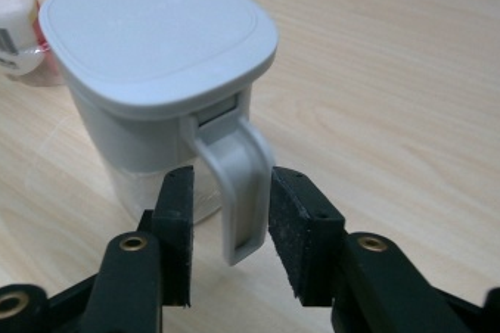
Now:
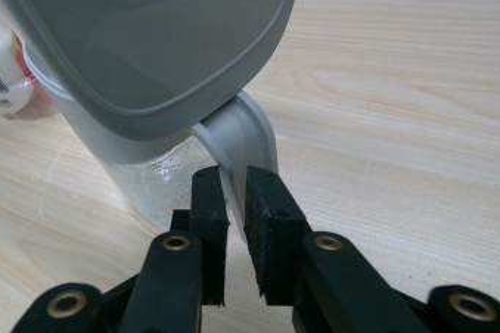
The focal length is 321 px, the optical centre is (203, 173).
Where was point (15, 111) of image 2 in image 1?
[20, 74]
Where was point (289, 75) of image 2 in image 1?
[294, 105]
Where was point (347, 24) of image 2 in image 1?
[358, 67]
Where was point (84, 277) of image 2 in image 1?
[58, 259]
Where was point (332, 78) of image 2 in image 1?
[332, 118]
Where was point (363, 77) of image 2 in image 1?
[361, 124]
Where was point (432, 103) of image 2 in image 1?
[416, 165]
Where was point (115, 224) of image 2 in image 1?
[98, 212]
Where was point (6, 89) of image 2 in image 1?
[16, 52]
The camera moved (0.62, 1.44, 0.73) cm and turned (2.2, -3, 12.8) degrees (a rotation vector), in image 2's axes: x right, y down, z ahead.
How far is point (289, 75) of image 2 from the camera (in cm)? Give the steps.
Match in image 1: (294, 105)
Lens distortion: small
Corrected for the turn = (294, 105) rotated by (-2.2, 3, -12.8) degrees = (295, 96)
Parallax in y = 96 − 75 = 21 px
Pixels from centre = 96 − 173 = -77 px
Depth = (focal length × move down − pixels from centre × move ahead) / parallax = (321 × 1.44 − (-77) × 0.73) / 21 = (462.24 − (-56.21)) / 21 = 518.45 / 21 = 24.7 cm
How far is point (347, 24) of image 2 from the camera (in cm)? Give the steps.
Match in image 1: (358, 67)
Lens distortion: small
Corrected for the turn = (358, 67) rotated by (-2.2, 3, -12.8) degrees = (350, 44)
Parallax in y = 44 − 24 = 20 px
Pixels from centre = 44 − 173 = -129 px
Depth = (focal length × move down − pixels from centre × move ahead) / parallax = (321 × 1.44 − (-129) × 0.73) / 20 = (462.24 − (-94.17)) / 20 = 556.41 / 20 = 27.8 cm
